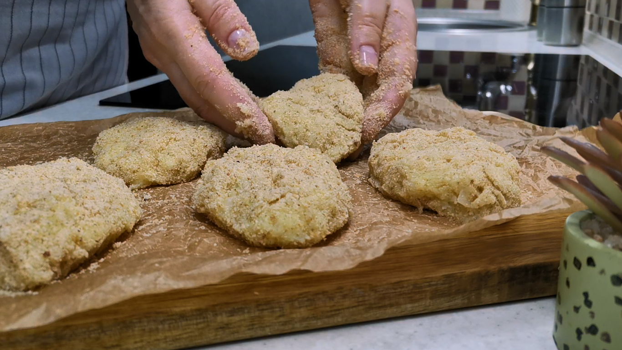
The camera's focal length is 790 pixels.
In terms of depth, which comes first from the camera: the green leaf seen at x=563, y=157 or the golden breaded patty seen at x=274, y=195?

the green leaf

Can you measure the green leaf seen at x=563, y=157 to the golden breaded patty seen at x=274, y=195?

~6.3 in

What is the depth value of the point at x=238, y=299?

~14.5 in

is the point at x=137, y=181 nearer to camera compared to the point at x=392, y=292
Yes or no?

no

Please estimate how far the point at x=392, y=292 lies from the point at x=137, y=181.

~7.7 in

